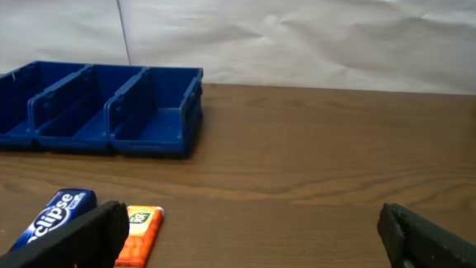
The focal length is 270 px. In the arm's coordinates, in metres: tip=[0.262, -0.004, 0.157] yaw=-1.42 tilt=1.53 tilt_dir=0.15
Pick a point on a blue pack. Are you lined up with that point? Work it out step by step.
Blue pack: pixel (72, 202)
Where the gripper would land if lowered straight down: below the image
Offset right in the image ≈ -0.185 m
Offset up in the image ≈ 0.121 m
Image right, in the arm's axes = (cos(yaw), sin(yaw)) = (cos(-1.42), sin(-1.42)) = (0.150, -0.989)
Image up, in the arm's axes = (-sin(yaw), cos(yaw)) = (0.989, 0.150)
Move = offset right * image right + offset up * image up = -0.185 * (0.150, -0.989) + 0.121 * (0.989, 0.150) = (0.092, 0.201) m
New position = tip + move = (0.262, -0.004) + (0.092, 0.201) = (0.354, 0.197) m
Length of the move = sqrt(0.092^2 + 0.201^2) = 0.221 m
Lined up (within 0.02 m)? 0.221 >= 0.02, so no
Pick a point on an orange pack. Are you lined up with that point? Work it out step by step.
Orange pack: pixel (146, 215)
Where the gripper would land if lowered straight down: below the image
Offset right in the image ≈ -0.109 m
Offset up in the image ≈ 0.116 m
Image right, in the arm's axes = (cos(yaw), sin(yaw)) = (cos(-1.42), sin(-1.42)) = (0.150, -0.989)
Image up, in the arm's axes = (-sin(yaw), cos(yaw)) = (0.989, 0.150)
Move = offset right * image right + offset up * image up = -0.109 * (0.150, -0.989) + 0.116 * (0.989, 0.150) = (0.098, 0.125) m
New position = tip + move = (0.262, -0.004) + (0.098, 0.125) = (0.360, 0.121) m
Length of the move = sqrt(0.098^2 + 0.125^2) = 0.159 m
Lined up (within 0.02 m)? 0.159 >= 0.02, so no
